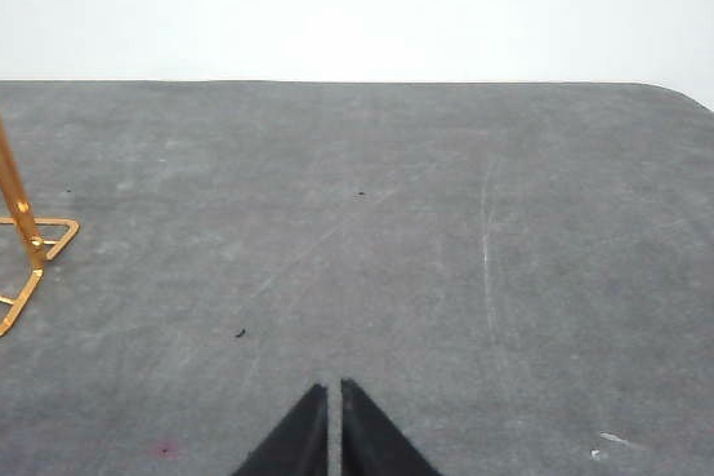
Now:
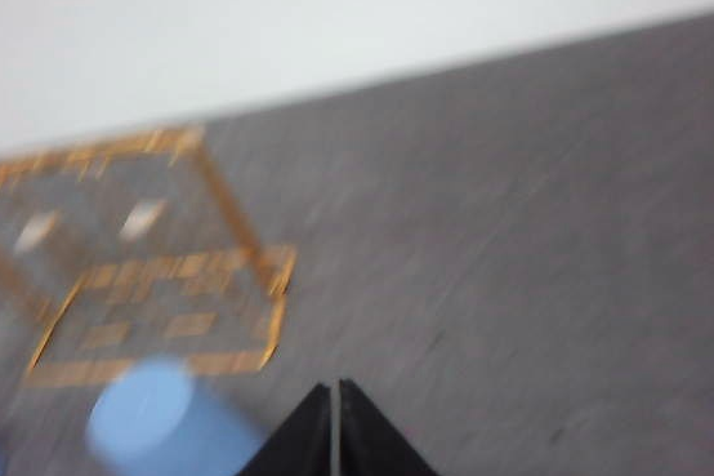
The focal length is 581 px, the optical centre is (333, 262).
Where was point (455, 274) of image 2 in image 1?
[279, 265]
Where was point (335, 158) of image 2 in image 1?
[162, 142]
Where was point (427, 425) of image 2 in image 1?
[205, 433]
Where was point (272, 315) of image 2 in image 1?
[23, 288]
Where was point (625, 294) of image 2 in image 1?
[470, 303]
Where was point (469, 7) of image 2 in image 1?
[335, 29]
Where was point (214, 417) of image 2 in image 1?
out of view
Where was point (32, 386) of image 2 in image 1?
out of view
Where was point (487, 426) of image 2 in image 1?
hidden
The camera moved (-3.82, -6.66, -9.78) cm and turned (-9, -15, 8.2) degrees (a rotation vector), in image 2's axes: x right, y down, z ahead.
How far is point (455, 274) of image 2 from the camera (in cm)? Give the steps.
Same point in image 1: (279, 265)
Lens distortion: small
With the camera's turn undone = (279, 265) rotated by (9, 15, -8.2) degrees = (427, 169)
Parallax in y = 169 - 274 = -105 px
Pixels from centre = 169 - 262 = -93 px
Depth = (focal length · move down - pixels from centre · move ahead) / parallax = (581 · (-6.66) - (-93) · (-9.78)) / (-105) = (-3869.46 - 909.54) / (-105) = -4779 / (-105) = 45.5 cm
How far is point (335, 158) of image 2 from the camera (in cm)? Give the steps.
Same point in image 1: (162, 142)
Lens distortion: small
With the camera's turn undone = (162, 142) rotated by (9, 15, -8.2) degrees = (293, 66)
Parallax in y = 66 - 158 = -92 px
Pixels from centre = 66 - 262 = -196 px
Depth = (focal length · move down - pixels from centre · move ahead) / parallax = (581 · (-6.66) - (-196) · (-9.78)) / (-92) = (-3869.46 - 1916.88) / (-92) = -5786.34 / (-92) = 62.9 cm
